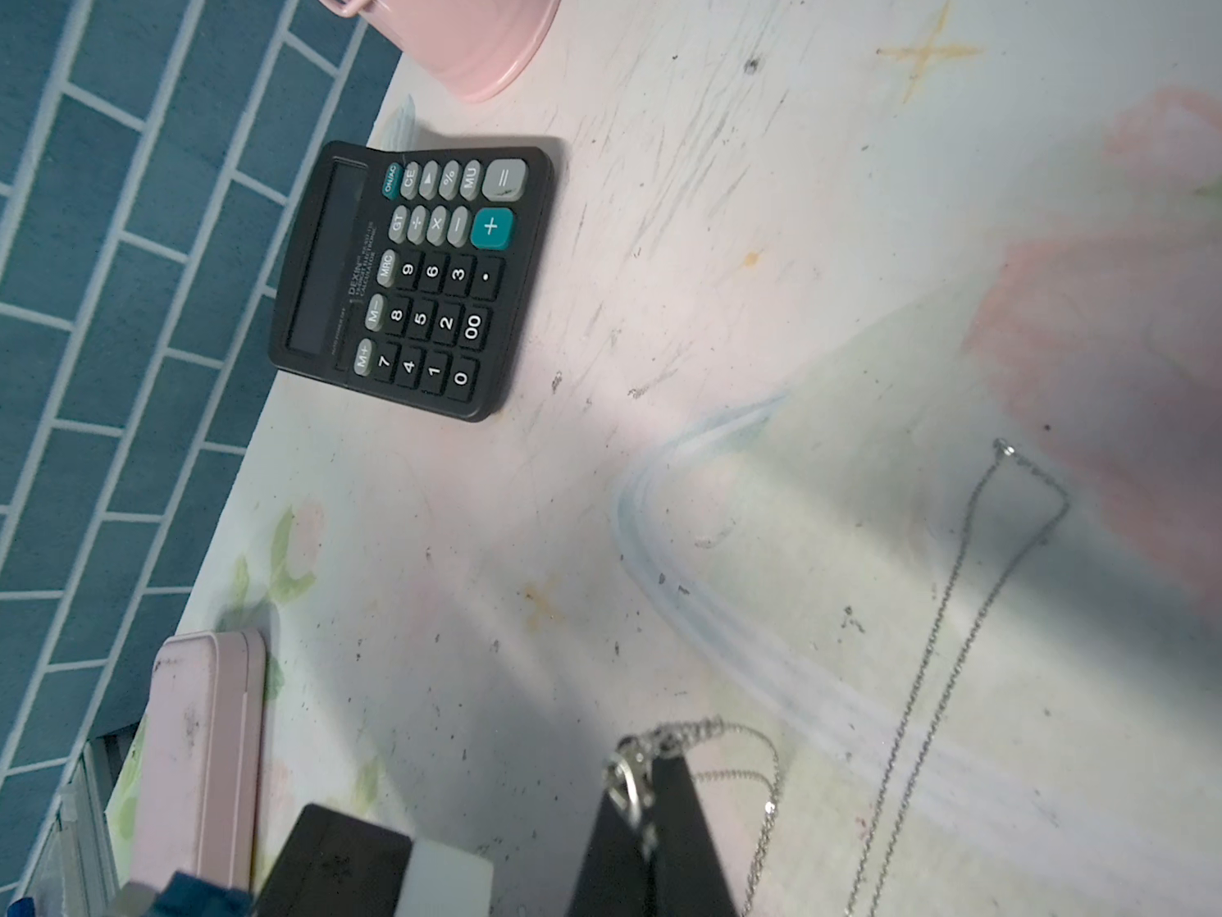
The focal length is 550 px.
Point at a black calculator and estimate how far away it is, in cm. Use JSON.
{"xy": [412, 252], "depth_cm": 26.8}
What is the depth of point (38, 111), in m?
0.304
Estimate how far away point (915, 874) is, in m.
0.139
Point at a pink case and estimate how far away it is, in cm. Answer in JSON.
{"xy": [210, 668], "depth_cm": 30.5}
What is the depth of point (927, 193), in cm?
16.5
